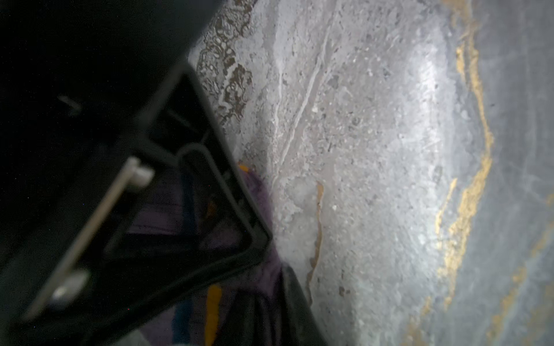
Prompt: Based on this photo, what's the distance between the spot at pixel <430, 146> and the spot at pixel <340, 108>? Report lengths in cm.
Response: 3.9 cm

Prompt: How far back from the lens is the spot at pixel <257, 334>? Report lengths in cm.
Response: 7.4 cm

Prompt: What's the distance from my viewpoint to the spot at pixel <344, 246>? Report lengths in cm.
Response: 9.1 cm

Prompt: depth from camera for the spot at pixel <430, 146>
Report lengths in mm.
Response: 80 mm

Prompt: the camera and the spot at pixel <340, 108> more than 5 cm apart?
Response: yes

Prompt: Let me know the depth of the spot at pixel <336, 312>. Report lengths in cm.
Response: 9.3 cm

